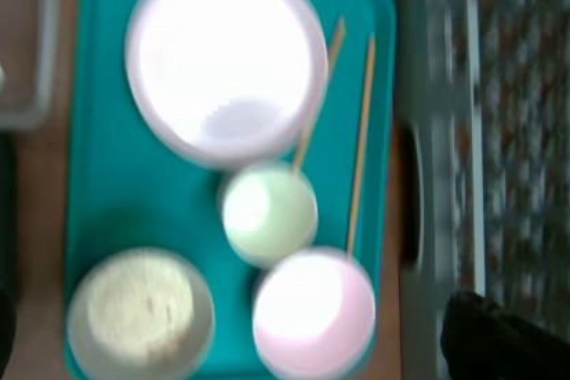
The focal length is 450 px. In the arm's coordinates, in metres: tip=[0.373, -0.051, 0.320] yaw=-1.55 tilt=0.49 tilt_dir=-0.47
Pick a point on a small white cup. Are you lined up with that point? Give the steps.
Small white cup: at (267, 195)
Spot straight below the gripper: (144, 175)
Error right in the picture: about 0.090 m
Error up in the picture: about -0.009 m
Picture right, in the arm's axes = (cos(yaw), sin(yaw)) = (cos(-1.55), sin(-1.55)) = (0.021, -1.000)
Picture up, in the arm's axes = (-sin(yaw), cos(yaw)) = (1.000, 0.021)
Move = error right * picture right + error up * picture up = 0.090 * (0.021, -1.000) + (-0.009) * (1.000, 0.021) = (-0.007, -0.090) m
Goal = tip + move = (0.373, -0.051) + (-0.007, -0.090) = (0.366, -0.141) m
Distance to move = sqrt((-0.007)^2 + (-0.090)^2) = 0.090 m
Lined up (within 0.02 m)? 0.090 >= 0.02, so no
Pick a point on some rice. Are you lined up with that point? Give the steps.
Rice: at (141, 292)
Spot straight below the gripper: (144, 175)
Error right in the picture: about -0.003 m
Error up in the picture: about -0.104 m
Picture right, in the arm's axes = (cos(yaw), sin(yaw)) = (cos(-1.55), sin(-1.55)) = (0.021, -1.000)
Picture up, in the arm's axes = (-sin(yaw), cos(yaw)) = (1.000, 0.021)
Move = error right * picture right + error up * picture up = -0.003 * (0.021, -1.000) + (-0.104) * (1.000, 0.021) = (-0.104, 0.001) m
Goal = tip + move = (0.373, -0.051) + (-0.104, 0.001) = (0.269, -0.050) m
Distance to move = sqrt((-0.104)^2 + 0.001^2) = 0.104 m
Lined up (within 0.02 m)? 0.104 >= 0.02, so no
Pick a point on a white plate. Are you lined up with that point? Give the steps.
White plate: at (224, 46)
Spot straight below the gripper: (144, 175)
Error right in the picture: about 0.074 m
Error up in the picture: about 0.121 m
Picture right, in the arm's axes = (cos(yaw), sin(yaw)) = (cos(-1.55), sin(-1.55)) = (0.021, -1.000)
Picture up, in the arm's axes = (-sin(yaw), cos(yaw)) = (1.000, 0.021)
Move = error right * picture right + error up * picture up = 0.074 * (0.021, -1.000) + 0.121 * (1.000, 0.021) = (0.123, -0.071) m
Goal = tip + move = (0.373, -0.051) + (0.123, -0.071) = (0.496, -0.122) m
Distance to move = sqrt(0.123^2 + (-0.071)^2) = 0.142 m
Lined up (within 0.02 m)? 0.142 >= 0.02, so no
